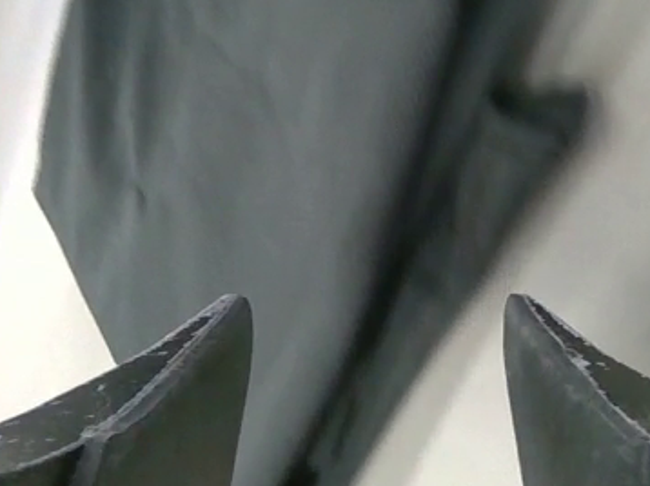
- How far apart are the jaw tips and the black cloth @ [295, 124] in centimetres?
= 8.0
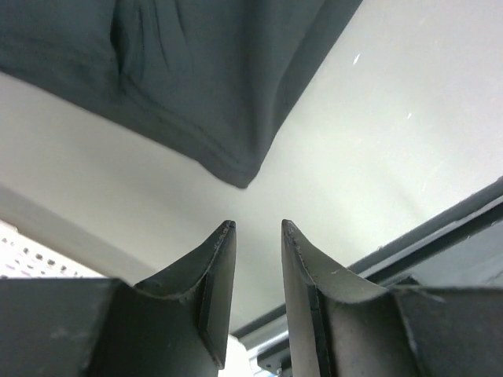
- How far apart are the jaw tips and the black cloth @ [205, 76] in centimetres?
= 8.7
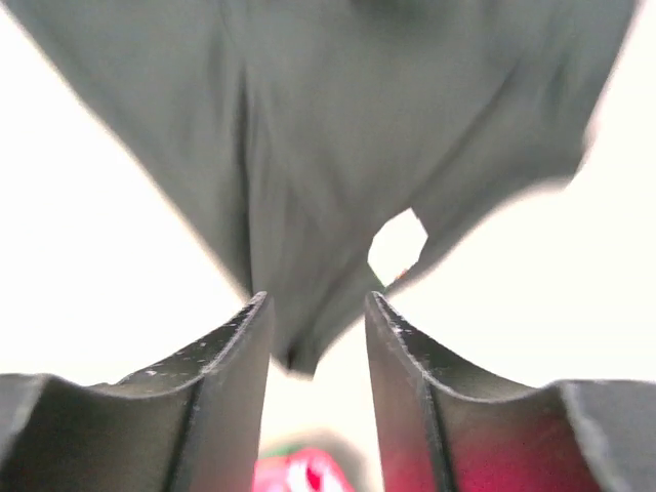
- How far apart are the jaw tips and the small white tag in centimetres?
= 12.4
